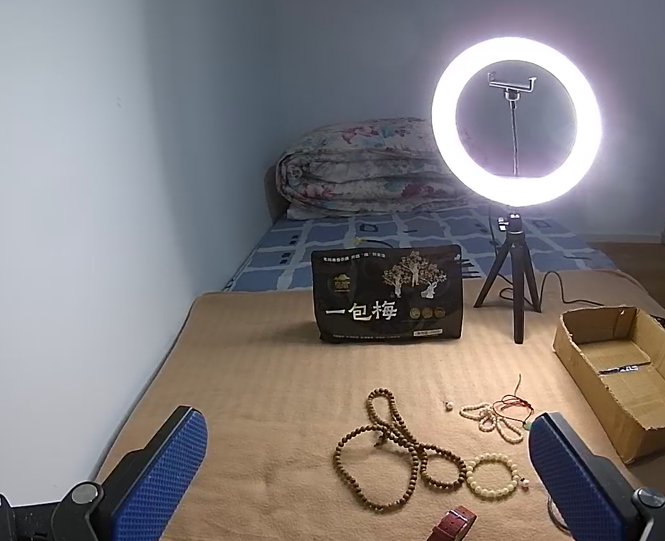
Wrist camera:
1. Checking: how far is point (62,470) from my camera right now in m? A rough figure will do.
0.34 metres
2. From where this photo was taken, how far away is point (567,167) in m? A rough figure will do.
0.50 metres
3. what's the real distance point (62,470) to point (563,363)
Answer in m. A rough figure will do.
0.70 metres
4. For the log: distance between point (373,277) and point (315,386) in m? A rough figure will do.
0.19 metres
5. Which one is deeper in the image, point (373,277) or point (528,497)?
point (373,277)
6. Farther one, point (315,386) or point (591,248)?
point (591,248)
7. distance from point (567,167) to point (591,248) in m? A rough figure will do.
0.58 metres
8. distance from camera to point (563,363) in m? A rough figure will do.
0.49 metres
